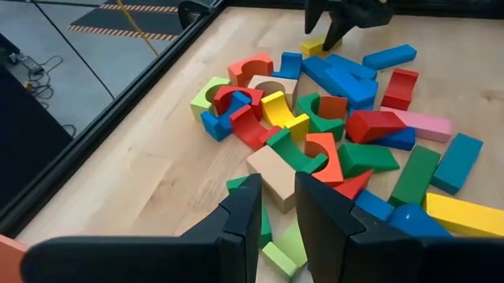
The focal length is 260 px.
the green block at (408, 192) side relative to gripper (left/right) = Right.
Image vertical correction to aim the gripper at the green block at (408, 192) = Down.
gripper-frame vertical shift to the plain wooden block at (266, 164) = 5 cm down.
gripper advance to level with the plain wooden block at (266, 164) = 13 cm.
